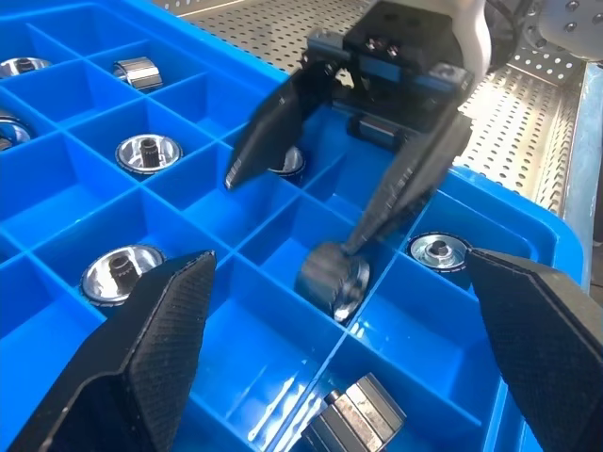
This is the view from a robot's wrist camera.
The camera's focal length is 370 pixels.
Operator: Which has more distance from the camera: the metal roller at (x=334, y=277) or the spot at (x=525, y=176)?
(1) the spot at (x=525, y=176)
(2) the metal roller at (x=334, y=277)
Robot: (1)
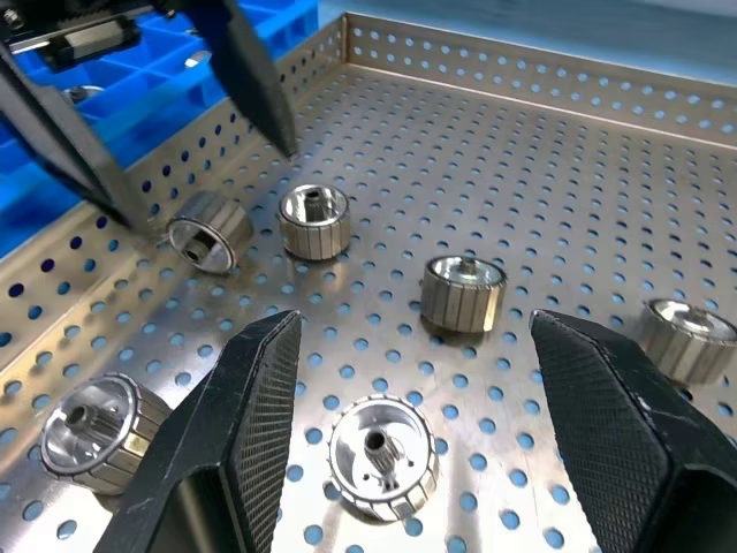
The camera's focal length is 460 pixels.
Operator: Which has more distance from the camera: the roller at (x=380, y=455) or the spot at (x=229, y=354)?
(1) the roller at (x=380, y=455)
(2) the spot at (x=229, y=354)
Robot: (1)
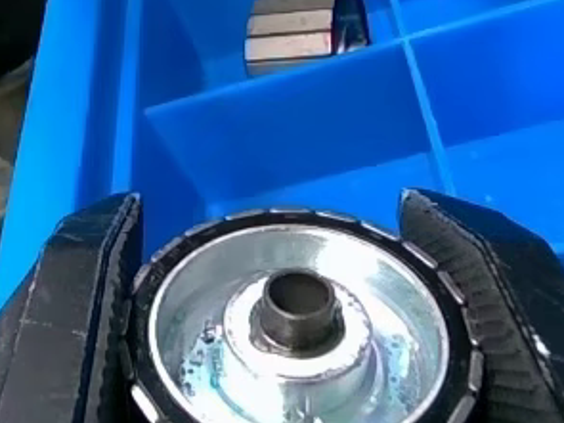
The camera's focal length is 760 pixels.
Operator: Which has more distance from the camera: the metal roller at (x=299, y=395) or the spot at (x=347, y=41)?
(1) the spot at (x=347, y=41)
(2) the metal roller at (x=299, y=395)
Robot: (1)
